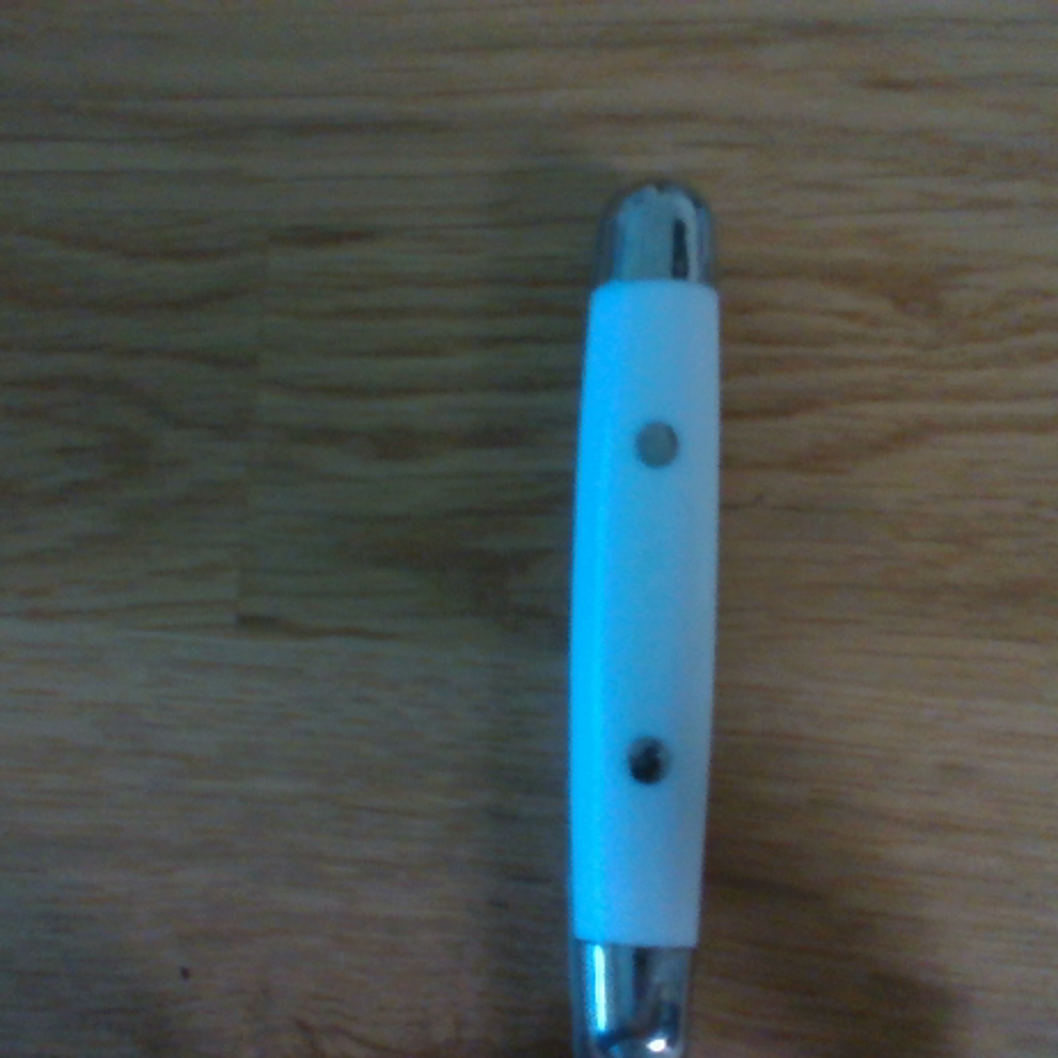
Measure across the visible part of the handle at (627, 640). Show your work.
Physical size ≈ 1.5 cm
Opposite edges: (568, 639), (712, 643)
Size in pixels = sqrt((712 - 568)^2 + (643 - 639)^2) = 144 px
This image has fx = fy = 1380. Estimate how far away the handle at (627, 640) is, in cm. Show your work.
Depth = focal length * physical size / size in pixels = 1380 * 1.5 / 144 = 14.4 cm
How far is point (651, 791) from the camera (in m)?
0.14
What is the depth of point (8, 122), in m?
0.17
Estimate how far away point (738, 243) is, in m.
0.16
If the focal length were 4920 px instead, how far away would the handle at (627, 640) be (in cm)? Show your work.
Depth = focal length * physical size / size in pixels = 4920 * 1.5 / 144 = 51.2 cm
